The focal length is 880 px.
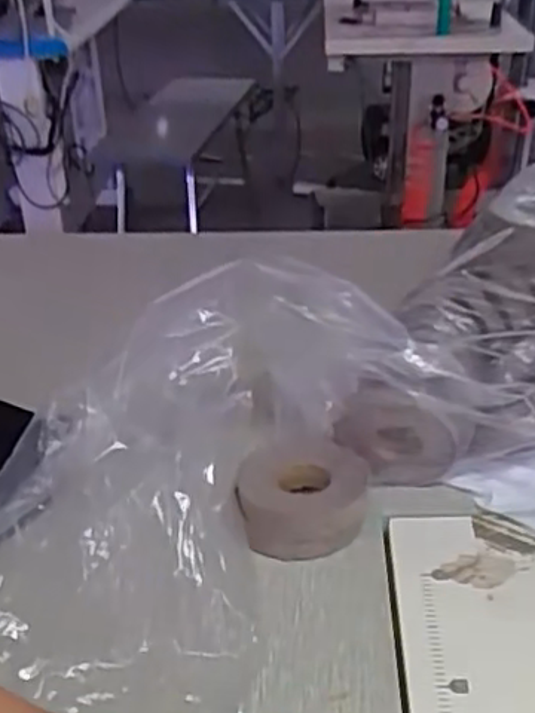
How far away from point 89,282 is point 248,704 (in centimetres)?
77.9

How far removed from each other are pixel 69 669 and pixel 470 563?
0.900 feet

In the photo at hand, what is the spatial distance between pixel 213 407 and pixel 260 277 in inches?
3.80

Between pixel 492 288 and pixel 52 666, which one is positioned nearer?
pixel 52 666

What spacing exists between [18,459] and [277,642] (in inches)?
8.03

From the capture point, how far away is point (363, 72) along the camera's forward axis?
273.9 cm

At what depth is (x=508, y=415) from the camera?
64.0cm

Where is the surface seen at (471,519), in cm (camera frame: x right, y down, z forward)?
(15.0, 12.0, 63.2)

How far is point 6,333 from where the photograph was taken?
48.43 inches

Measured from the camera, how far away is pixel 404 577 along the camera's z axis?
0.582 meters

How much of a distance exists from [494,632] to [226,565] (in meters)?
0.182

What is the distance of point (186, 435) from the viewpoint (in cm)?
58.4

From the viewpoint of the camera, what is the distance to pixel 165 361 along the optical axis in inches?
24.35

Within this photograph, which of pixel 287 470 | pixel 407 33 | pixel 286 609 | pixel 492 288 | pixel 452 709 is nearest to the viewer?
pixel 452 709

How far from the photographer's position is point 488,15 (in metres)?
2.500

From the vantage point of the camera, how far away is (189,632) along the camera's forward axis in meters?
0.516

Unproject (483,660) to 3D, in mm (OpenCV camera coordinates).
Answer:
(131, 184, 508)

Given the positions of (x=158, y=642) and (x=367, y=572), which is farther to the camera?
(x=367, y=572)

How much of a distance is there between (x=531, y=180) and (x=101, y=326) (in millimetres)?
581

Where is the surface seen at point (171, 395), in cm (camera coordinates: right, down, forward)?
(-6.6, 2.9, 61.6)

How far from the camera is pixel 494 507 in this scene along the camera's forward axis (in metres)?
0.644

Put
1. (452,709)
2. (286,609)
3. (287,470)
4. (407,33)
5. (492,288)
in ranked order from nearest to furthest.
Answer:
(452,709) → (286,609) → (287,470) → (492,288) → (407,33)
